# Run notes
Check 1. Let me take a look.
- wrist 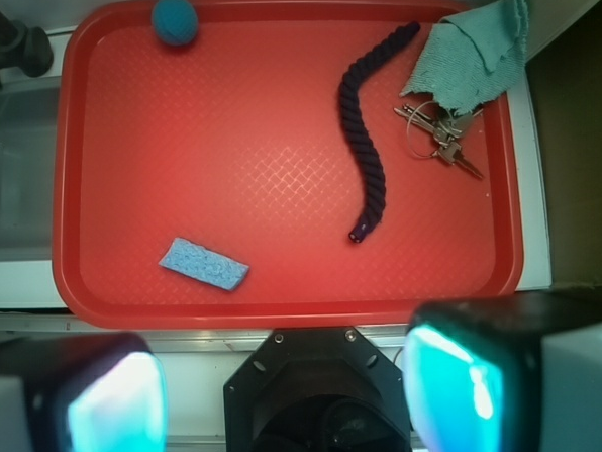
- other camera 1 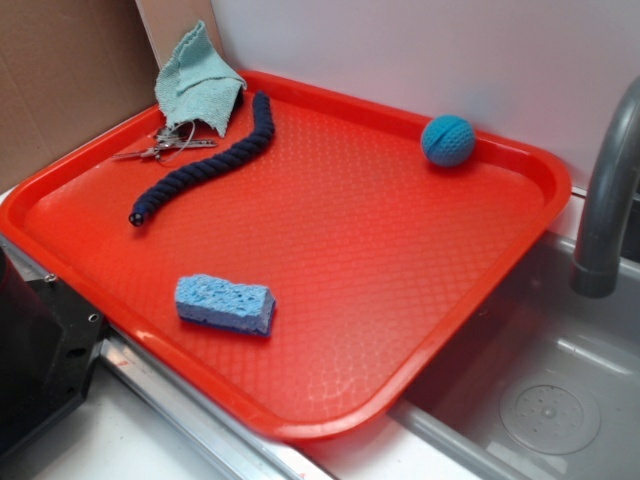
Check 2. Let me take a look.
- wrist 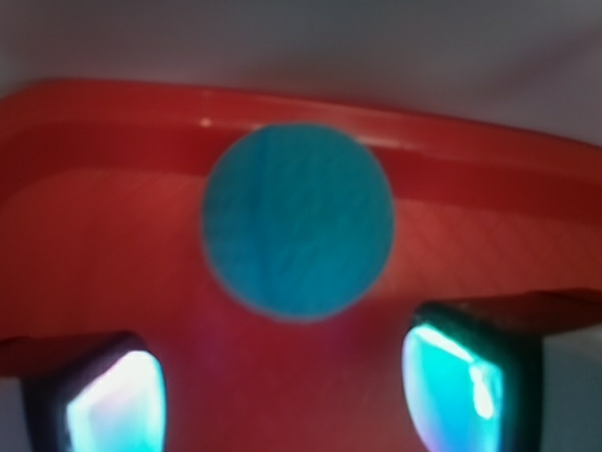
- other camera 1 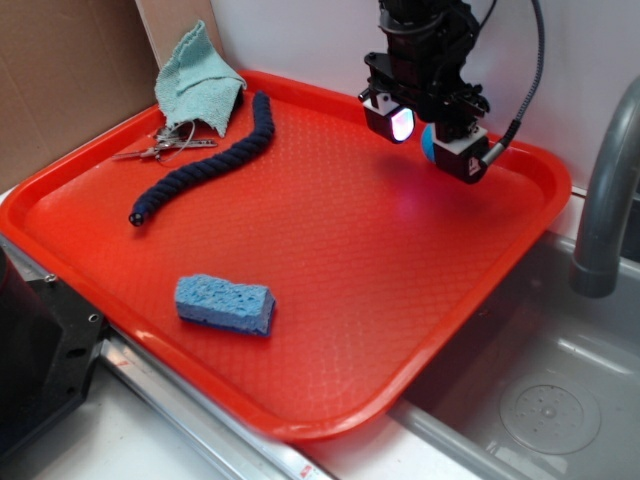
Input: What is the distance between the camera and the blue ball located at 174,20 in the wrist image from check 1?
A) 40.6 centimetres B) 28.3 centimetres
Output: B
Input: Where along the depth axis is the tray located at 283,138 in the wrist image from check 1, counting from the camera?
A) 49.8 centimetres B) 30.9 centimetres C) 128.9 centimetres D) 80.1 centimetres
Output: B
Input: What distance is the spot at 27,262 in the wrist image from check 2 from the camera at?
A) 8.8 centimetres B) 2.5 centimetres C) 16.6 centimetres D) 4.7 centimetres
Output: A
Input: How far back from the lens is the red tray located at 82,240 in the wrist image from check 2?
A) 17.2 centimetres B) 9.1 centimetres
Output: B
